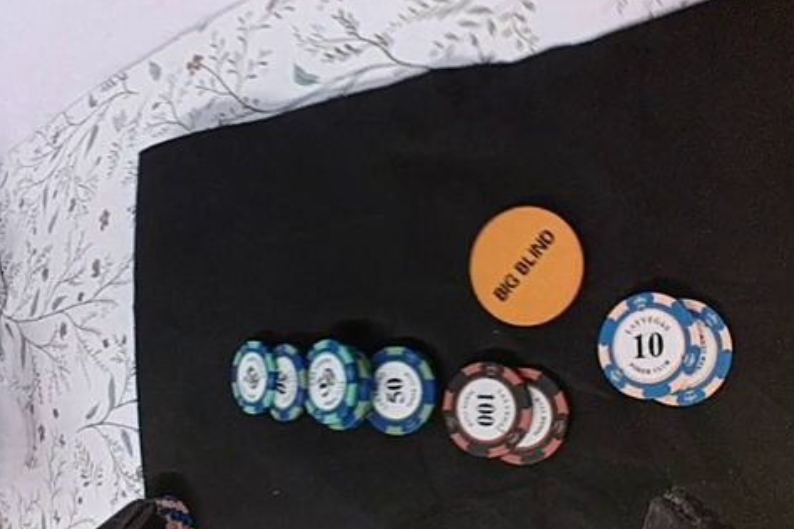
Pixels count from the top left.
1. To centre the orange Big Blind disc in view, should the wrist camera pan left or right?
right
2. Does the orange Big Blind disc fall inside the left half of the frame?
no
